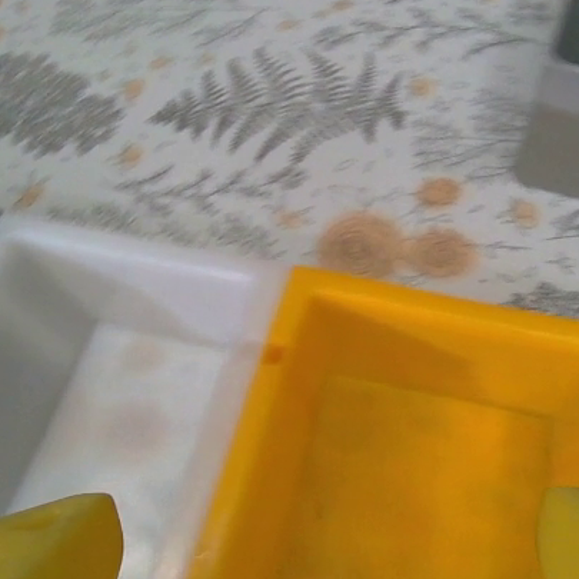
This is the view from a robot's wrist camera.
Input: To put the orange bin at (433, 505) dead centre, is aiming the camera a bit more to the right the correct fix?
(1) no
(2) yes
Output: (2)
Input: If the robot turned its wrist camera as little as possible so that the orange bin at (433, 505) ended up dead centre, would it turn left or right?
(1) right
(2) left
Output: (1)
